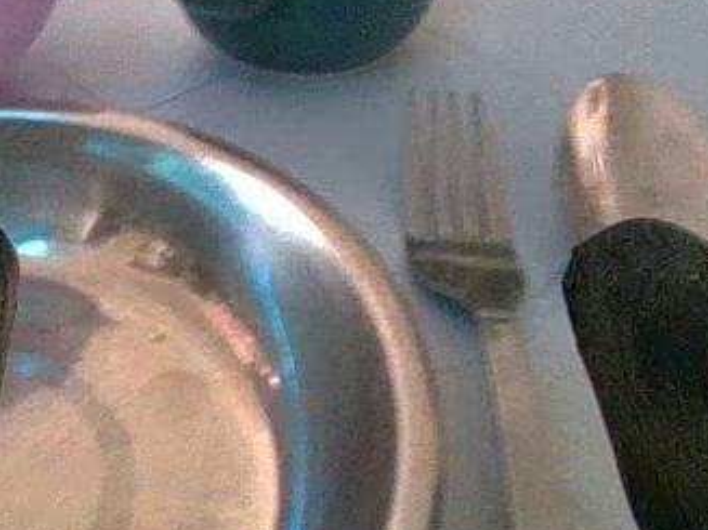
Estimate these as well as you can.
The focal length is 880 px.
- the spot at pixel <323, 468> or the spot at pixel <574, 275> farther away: The spot at pixel <323, 468>.
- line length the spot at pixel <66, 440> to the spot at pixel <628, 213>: 118 mm.
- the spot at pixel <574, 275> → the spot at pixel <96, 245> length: 96 mm.
